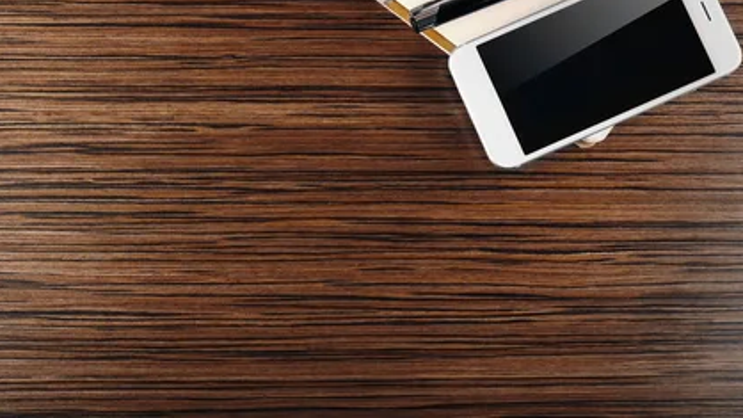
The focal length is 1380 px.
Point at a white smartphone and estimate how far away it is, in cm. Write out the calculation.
Position in the image: (594, 61)
Edge pixels: (470, 111), (719, 8)
Apparent size = √((719 − 470)² + (111 − 8)²) = 269 px
True size ≈ 13.8 cm
Depth = focal length × true size / apparent size = 1380 × 13.8 / 269 = 70.8 cm
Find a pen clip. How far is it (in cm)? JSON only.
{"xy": [436, 6], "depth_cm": 71.5}
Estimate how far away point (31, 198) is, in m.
0.723
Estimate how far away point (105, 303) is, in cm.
72.5
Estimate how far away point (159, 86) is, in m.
0.726
